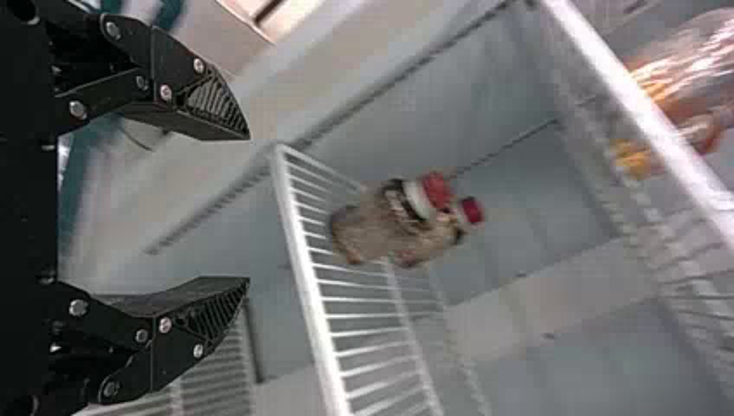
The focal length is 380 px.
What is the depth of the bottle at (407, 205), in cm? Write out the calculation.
True size ≈ 12.8 cm
Edges: (337, 247), (447, 182)
Size in pixels = √((447 − 337)² + (247 − 182)²) = 128 px
Distance from the camera = focal length × true size / size in pixels = 380 × 12.8 / 128 = 38.0 cm
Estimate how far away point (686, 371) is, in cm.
45.4
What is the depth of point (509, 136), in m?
0.568
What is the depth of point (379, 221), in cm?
36.6
